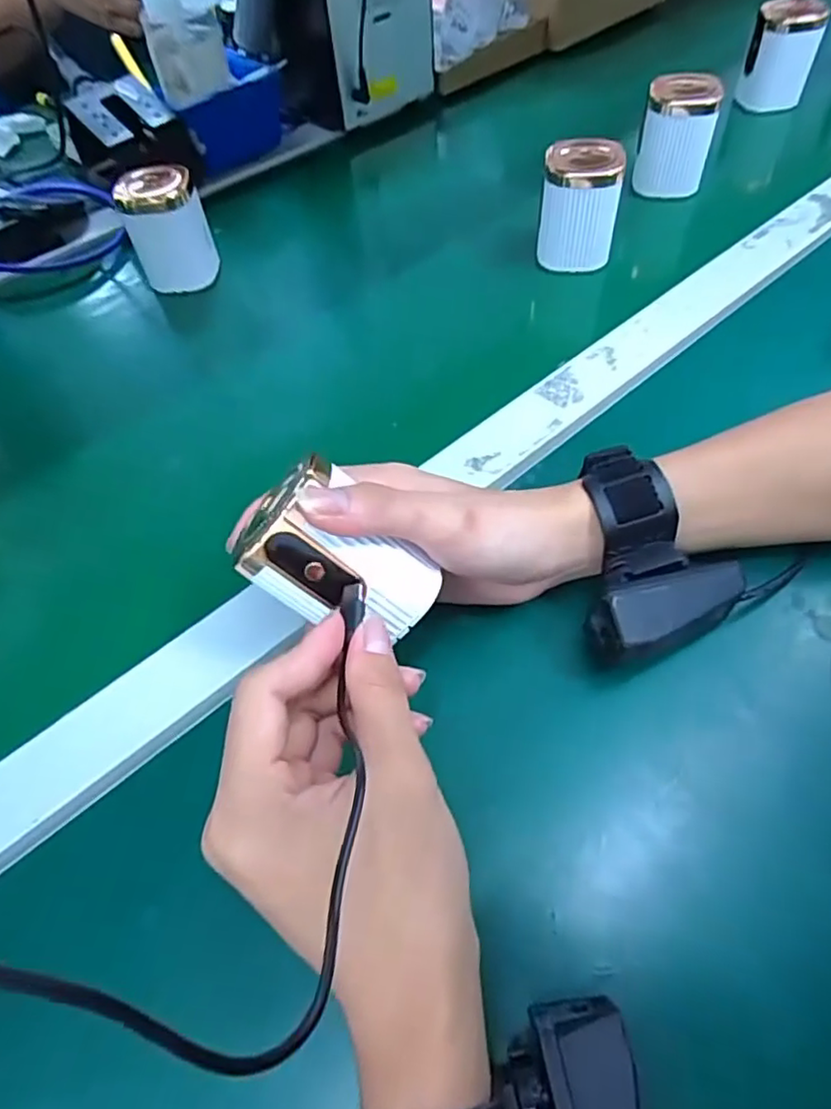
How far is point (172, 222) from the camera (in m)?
0.470
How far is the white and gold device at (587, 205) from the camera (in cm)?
47.1
